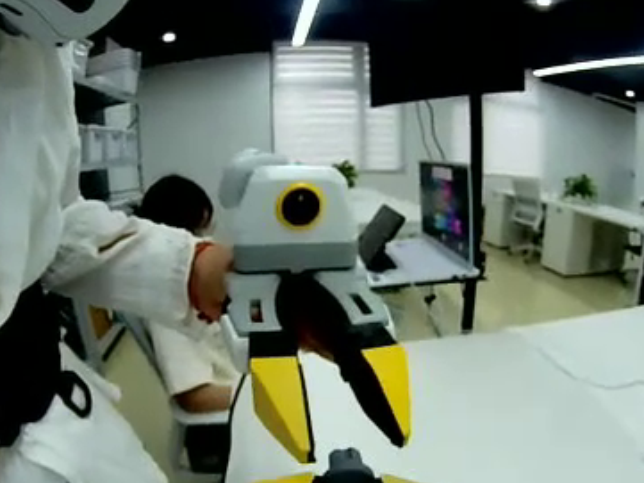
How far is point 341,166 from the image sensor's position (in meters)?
3.135

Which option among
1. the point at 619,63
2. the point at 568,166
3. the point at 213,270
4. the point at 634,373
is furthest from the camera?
the point at 568,166

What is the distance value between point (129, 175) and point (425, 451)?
3.280 m

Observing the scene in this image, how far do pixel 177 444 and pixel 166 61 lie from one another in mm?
4313

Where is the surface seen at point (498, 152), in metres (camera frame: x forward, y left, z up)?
(4.577, -2.310, 1.251)

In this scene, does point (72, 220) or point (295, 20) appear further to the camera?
point (295, 20)

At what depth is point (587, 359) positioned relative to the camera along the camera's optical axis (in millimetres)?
603

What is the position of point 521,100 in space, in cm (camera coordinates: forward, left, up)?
(449.1, -269.9, 204.9)

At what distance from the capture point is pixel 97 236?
31.6 centimetres

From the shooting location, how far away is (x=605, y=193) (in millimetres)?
4719

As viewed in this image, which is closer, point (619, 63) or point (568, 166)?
point (619, 63)

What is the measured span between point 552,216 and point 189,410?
3947 millimetres

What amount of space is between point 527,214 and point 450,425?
4162 millimetres

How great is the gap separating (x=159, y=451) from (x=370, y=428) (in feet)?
4.004

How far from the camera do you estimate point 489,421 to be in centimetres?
47.0

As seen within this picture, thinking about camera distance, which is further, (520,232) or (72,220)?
(520,232)

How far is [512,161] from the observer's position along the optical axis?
180.68 inches

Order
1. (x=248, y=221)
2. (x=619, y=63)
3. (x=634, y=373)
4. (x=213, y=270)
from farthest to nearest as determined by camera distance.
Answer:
1. (x=619, y=63)
2. (x=634, y=373)
3. (x=213, y=270)
4. (x=248, y=221)

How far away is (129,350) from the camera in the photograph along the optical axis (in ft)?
6.959

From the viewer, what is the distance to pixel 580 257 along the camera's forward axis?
3353mm

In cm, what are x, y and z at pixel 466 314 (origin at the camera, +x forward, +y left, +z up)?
(96.9, -39.5, -19.3)

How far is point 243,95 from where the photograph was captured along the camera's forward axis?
160.99 inches

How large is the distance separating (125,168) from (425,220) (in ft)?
9.139
